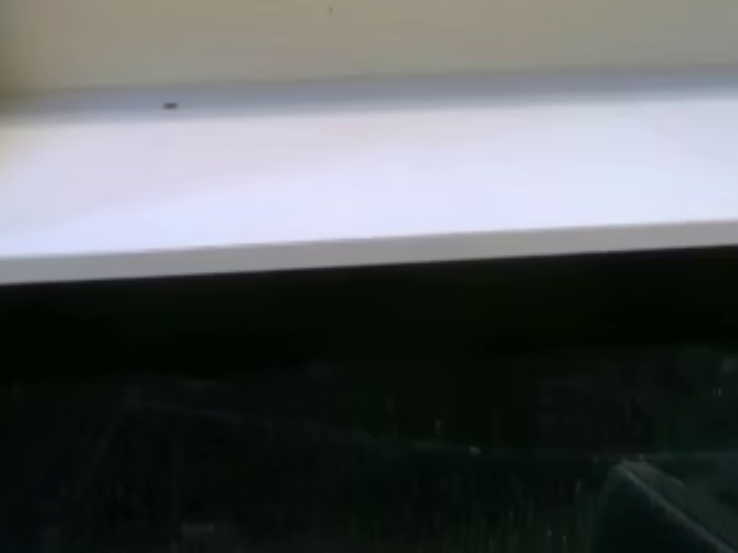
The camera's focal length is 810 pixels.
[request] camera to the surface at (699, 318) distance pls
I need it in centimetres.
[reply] Depth: 46.1 centimetres.
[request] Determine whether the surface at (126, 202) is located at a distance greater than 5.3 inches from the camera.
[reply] yes
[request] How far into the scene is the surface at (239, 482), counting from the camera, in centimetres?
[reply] That's 32.7 centimetres.
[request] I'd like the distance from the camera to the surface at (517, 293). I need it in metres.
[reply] Depth: 0.469 metres.
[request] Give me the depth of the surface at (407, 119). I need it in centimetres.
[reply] That's 44.1 centimetres.
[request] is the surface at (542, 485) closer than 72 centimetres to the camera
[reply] yes
